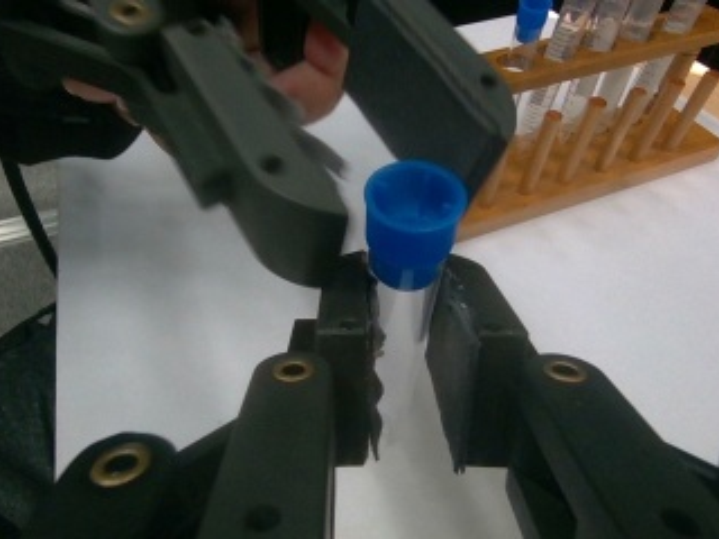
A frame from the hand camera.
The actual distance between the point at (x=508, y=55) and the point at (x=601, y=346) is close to 17 cm.
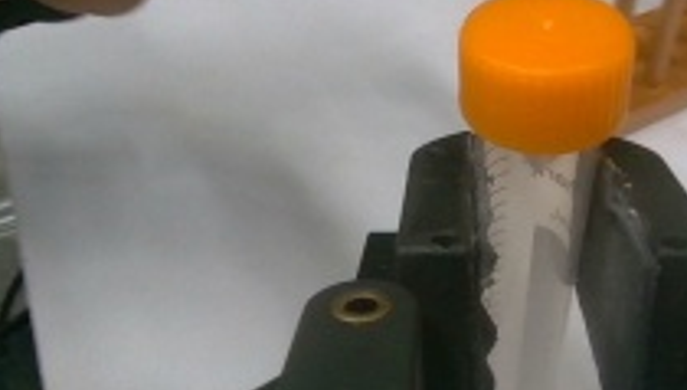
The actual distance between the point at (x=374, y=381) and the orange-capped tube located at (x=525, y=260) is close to 3 cm.
